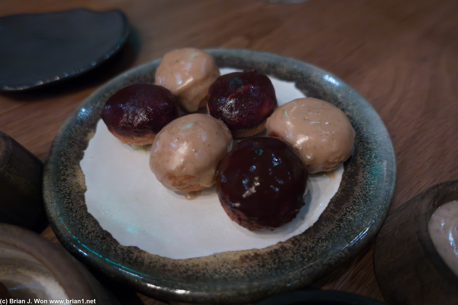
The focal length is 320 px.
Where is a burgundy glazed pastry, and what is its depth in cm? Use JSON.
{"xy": [262, 183], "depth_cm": 16.0}
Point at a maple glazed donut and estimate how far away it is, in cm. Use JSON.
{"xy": [314, 132], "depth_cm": 18.2}
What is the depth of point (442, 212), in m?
0.141
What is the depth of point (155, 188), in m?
0.190
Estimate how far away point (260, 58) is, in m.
0.259
